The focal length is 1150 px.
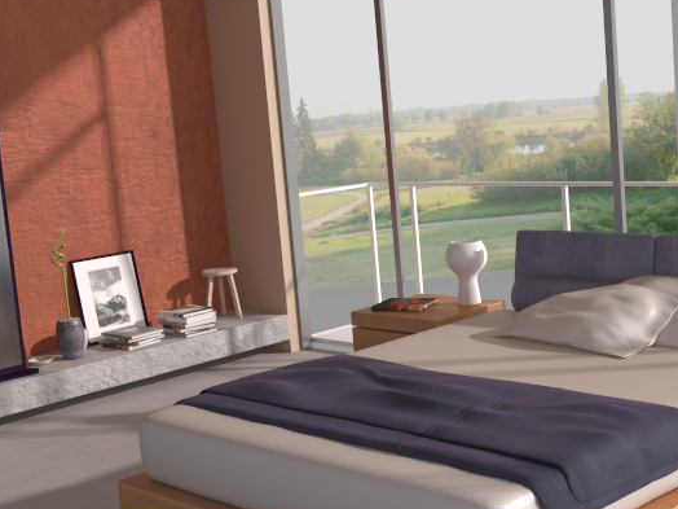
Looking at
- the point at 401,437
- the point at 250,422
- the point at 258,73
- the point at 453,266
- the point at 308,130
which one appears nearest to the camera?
the point at 401,437

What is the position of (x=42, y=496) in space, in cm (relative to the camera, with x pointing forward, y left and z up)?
(543, 136, -112)

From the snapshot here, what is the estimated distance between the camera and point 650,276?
5.20m

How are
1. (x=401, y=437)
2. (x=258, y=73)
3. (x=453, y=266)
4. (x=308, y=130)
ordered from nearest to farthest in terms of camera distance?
(x=401, y=437) < (x=453, y=266) < (x=258, y=73) < (x=308, y=130)

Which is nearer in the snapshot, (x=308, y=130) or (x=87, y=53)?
(x=87, y=53)

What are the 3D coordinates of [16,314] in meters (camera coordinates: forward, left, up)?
(6.75, 1.84, -0.34)

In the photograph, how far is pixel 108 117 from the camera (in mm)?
7627

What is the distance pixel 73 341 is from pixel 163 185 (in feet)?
4.53

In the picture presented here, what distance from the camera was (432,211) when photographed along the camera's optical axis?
82.0 ft

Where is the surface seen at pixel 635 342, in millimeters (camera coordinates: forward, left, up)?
(4735, -1245, -370)

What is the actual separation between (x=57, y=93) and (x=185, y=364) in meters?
1.88

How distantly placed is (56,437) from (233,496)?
2.65 meters

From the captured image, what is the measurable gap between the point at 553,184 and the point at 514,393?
10.6 ft

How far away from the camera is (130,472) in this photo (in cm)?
567

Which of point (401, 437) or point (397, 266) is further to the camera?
point (397, 266)

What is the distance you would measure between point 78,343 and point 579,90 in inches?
766

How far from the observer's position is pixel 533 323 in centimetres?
508

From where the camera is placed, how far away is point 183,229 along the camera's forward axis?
805cm

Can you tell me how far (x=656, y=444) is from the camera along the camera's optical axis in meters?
3.63

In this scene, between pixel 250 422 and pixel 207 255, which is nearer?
pixel 250 422

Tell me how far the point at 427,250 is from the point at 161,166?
1750 centimetres

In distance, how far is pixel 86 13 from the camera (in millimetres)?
7488

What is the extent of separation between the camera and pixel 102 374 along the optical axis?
23.0ft
